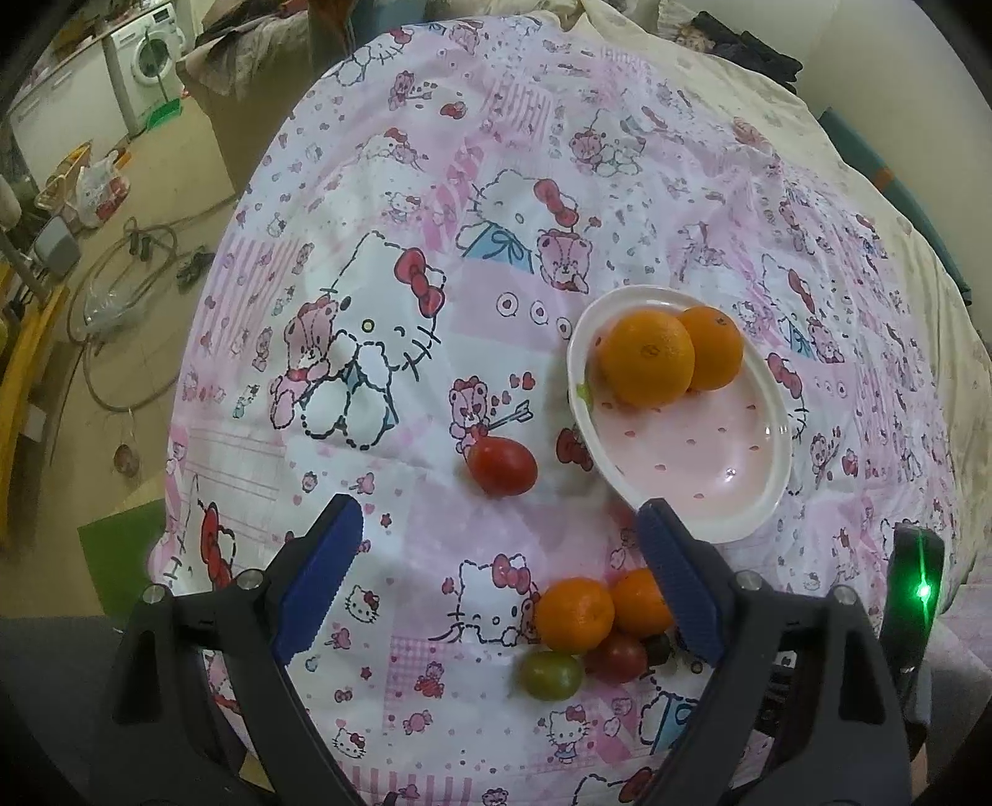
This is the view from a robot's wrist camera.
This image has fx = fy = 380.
teleop here, will the red tomato at column 501, row 464 fit between the pads at 2 cm open?
no
Please tell me whether the pink plate at column 713, row 459 or the green tomato at column 550, row 674 is farther from the camera.
the pink plate
Camera-to-red tomato at column 501, row 464 range? A rough figure will do.
19 cm
